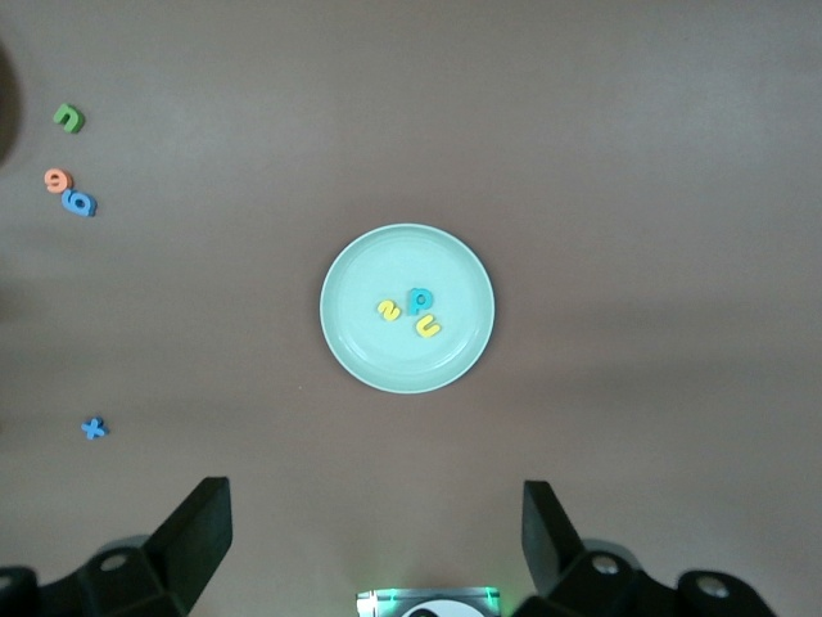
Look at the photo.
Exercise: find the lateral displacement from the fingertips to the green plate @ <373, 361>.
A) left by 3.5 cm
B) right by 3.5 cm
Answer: A
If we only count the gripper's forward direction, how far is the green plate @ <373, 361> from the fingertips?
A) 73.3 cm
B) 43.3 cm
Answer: B
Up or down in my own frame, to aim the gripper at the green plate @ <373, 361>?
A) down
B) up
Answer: A
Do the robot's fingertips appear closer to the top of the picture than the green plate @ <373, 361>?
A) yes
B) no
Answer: B
